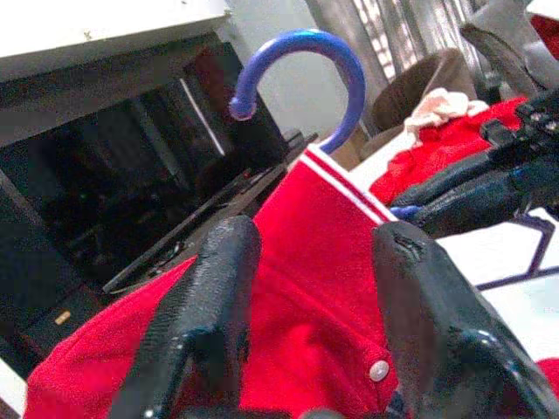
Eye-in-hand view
The camera sees the spot at x=402, y=195 at a depth of 193 millimeters.
Looking through the camera, the spot at x=300, y=389 is about 143 millimeters away.
The spot at x=438, y=133 appears at a camera distance of 667 millimeters.
The camera sees the spot at x=257, y=255 at a depth of 94 millimeters.
From where the picture was taken, the spot at x=431, y=185 is about 187 millimeters away.
The spot at x=197, y=286 has a depth from the camera of 66 millimeters.
